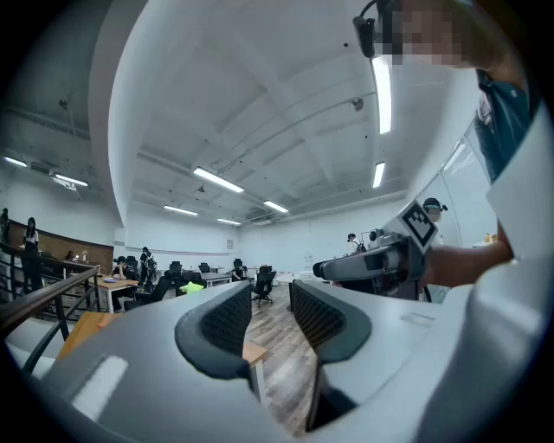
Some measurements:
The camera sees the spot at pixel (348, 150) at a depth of 3.1 meters.
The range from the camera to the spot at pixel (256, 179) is 4.1 meters.
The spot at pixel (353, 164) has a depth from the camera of 3.6 meters.
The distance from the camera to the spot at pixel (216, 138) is 2.4 meters.
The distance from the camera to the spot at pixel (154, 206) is 4.0 meters.
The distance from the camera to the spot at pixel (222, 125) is 2.2 meters.
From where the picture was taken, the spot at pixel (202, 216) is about 5.6 meters away.
